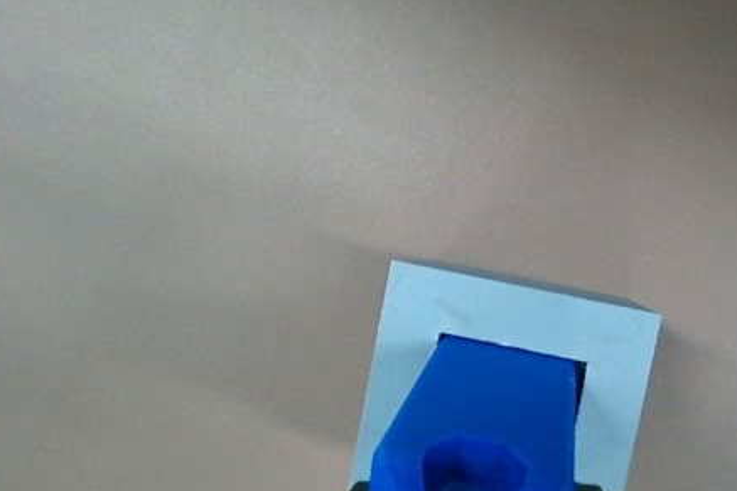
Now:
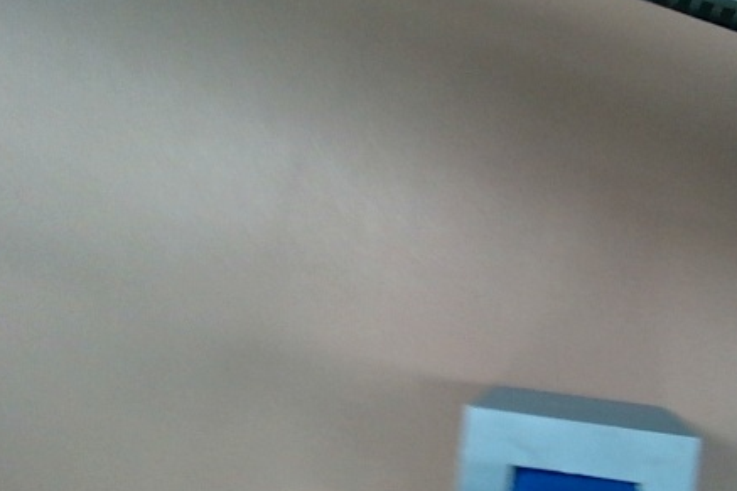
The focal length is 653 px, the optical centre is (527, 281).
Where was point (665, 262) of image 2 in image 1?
[645, 127]
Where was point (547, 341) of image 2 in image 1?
[501, 211]
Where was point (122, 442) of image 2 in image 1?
[3, 299]
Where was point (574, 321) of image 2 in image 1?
[534, 189]
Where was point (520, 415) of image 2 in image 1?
[452, 273]
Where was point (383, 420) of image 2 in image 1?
[308, 291]
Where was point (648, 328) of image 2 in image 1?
[619, 202]
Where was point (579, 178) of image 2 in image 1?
[552, 19]
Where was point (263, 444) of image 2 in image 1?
[169, 310]
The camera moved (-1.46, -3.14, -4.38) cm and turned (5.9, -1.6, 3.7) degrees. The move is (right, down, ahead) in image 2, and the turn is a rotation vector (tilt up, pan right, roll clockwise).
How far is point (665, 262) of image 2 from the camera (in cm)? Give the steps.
Match in image 1: (645, 127)
Lens distortion: small
Without the rotation = (645, 127) rotated by (-5.9, 1.6, -3.7) degrees = (654, 188)
Parallax in y = 188 − 262 = -74 px
Pixels from centre = 188 − 281 = -93 px
Depth = (focal length × move down − pixels from centre × move ahead) / parallax = (653 × (-3.14) − (-93) × (-4.38)) / (-74) = (-2050.42 − 407.34) / (-74) = -2457.76 / (-74) = 33.2 cm
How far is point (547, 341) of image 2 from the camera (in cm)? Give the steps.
Match in image 1: (501, 211)
Lens distortion: small
Without the rotation = (501, 211) rotated by (-5.9, 1.6, -3.7) degrees = (517, 280)
Parallax in y = 280 − 341 = -61 px
Pixels from centre = 280 − 281 = -1 px
Depth = (focal length × move down − pixels from centre × move ahead) / parallax = (653 × (-3.14) − (-1) × (-4.38)) / (-61) = (-2050.42 − 4.38) / (-61) = -2054.8 / (-61) = 33.7 cm
